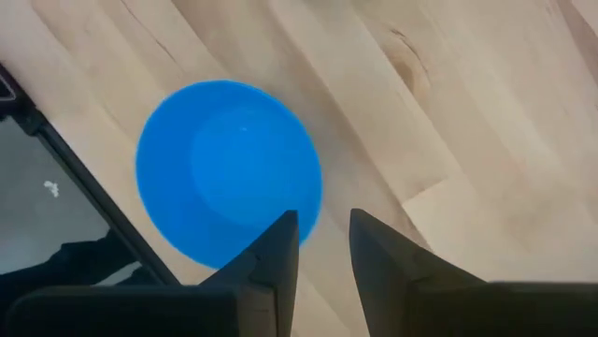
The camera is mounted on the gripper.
Query: How far are you from the light blue bowl at (229, 168)? Measure from the fingertips. Answer in inches. Roughly is fine. Write numbers in words.
Result: Five inches.
